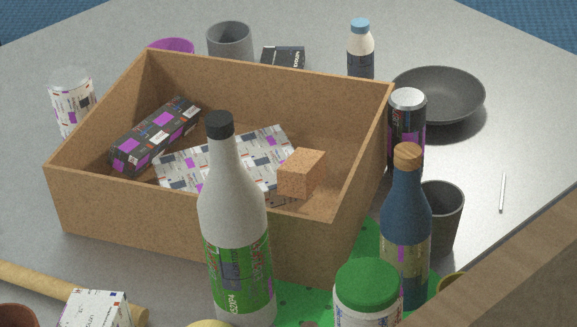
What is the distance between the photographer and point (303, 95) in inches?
50.26

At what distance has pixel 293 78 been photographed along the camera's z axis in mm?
1263

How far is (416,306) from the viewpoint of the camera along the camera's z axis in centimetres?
104.3

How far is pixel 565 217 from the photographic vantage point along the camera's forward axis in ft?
1.271

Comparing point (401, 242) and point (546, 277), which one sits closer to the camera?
point (546, 277)

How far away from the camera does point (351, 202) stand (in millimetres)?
1080

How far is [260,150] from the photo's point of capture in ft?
4.085

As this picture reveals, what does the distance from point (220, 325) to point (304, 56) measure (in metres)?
0.619

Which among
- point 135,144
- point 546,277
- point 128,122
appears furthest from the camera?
point 128,122

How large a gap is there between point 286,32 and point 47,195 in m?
0.552

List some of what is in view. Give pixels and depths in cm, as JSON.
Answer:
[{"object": "can", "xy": [71, 96], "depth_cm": 126.6}, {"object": "box", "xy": [154, 136], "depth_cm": 123.1}, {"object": "bowl", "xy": [444, 92], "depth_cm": 138.6}, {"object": "bottle", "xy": [235, 232], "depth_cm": 92.2}]

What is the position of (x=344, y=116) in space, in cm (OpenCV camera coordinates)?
(8.4, -7.0, 127.5)

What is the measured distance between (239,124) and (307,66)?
7.75 inches

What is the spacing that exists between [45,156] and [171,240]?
0.327 metres

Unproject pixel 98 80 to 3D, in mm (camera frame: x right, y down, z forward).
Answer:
(-333, -146, 1489)

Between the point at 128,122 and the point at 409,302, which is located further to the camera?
the point at 128,122

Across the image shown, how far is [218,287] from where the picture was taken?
992 millimetres

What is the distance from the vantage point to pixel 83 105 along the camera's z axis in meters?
1.285
